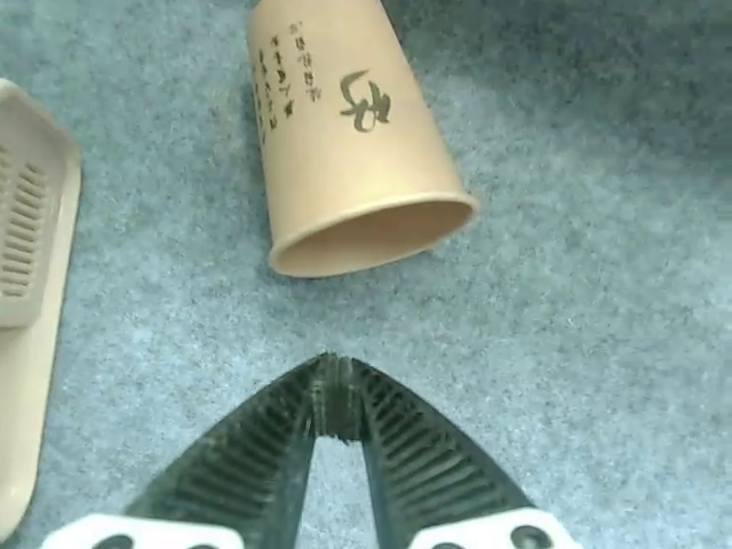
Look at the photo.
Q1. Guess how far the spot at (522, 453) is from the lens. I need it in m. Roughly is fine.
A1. I'd estimate 0.22 metres.

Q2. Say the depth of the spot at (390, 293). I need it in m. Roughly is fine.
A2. I'd estimate 0.22 metres.

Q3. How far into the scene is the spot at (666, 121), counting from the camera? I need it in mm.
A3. That's 237 millimetres.

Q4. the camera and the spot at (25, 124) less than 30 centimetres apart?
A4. yes

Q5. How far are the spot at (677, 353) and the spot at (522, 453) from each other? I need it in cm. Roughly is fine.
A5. 8 centimetres or so.

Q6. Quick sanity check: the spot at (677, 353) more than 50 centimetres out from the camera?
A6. no

